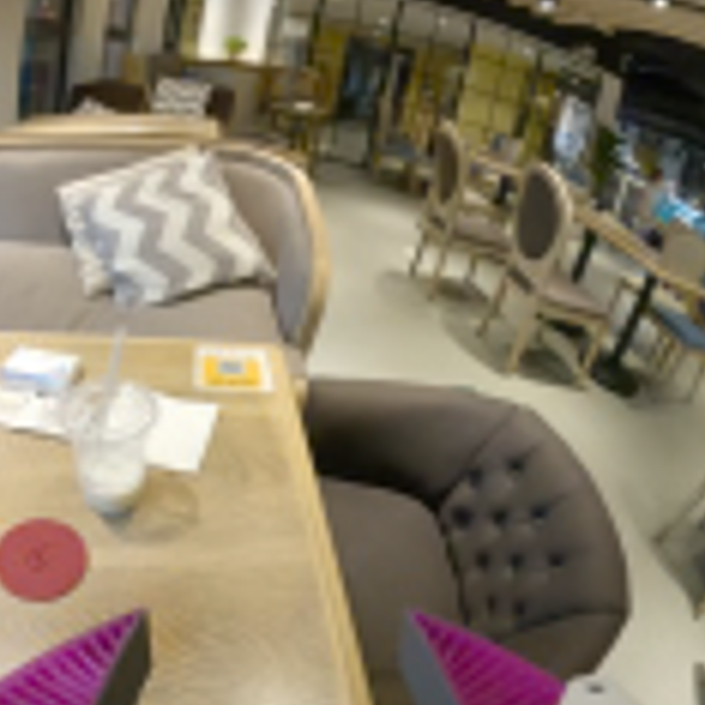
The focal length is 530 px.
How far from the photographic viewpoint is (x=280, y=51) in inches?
201.59

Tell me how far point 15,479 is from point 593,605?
689mm

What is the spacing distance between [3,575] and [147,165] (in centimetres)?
125.7

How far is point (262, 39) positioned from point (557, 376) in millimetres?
3941

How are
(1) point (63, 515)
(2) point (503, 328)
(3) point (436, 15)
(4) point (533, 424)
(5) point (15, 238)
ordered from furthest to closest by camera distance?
1. (3) point (436, 15)
2. (2) point (503, 328)
3. (5) point (15, 238)
4. (4) point (533, 424)
5. (1) point (63, 515)

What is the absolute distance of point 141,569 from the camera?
403mm

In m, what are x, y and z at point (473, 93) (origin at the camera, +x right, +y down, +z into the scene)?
(1.508, -3.101, 5.607)

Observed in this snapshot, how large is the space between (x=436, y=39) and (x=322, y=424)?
5938 mm

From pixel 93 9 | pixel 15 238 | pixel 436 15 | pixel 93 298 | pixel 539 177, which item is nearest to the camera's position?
pixel 93 298

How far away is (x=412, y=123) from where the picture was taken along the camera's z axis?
228.34 inches

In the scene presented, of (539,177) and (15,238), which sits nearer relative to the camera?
(15,238)

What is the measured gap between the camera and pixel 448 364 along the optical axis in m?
2.43

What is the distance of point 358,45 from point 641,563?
5738 mm

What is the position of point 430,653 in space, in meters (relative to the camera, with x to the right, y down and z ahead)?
(0.022, 0.073, 0.114)

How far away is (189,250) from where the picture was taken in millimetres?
1261

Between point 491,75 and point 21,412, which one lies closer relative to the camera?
point 21,412

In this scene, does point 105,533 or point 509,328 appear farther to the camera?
point 509,328

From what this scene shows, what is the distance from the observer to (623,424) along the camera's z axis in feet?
7.79

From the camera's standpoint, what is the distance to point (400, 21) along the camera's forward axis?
516.3 centimetres

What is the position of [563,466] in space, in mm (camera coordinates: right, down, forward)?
(338, 169, 771)

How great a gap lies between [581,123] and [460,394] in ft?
20.44

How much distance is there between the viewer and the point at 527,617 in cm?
64.0

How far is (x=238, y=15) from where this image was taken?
410.5 cm
